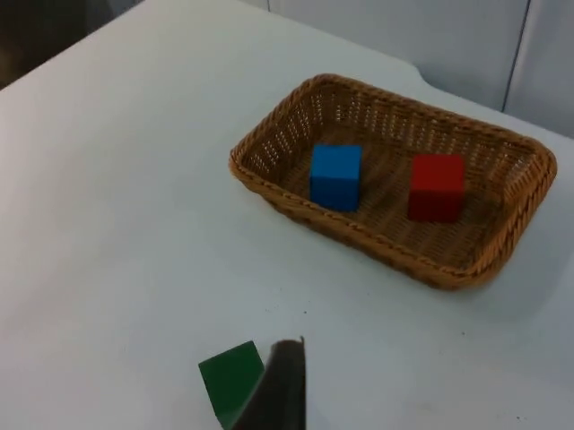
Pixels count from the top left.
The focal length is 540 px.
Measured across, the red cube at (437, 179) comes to 5.0 cm.
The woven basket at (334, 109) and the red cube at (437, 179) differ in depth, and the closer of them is the red cube.
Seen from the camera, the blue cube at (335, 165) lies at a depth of 55.8 cm.
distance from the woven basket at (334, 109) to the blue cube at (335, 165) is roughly 12.9 cm
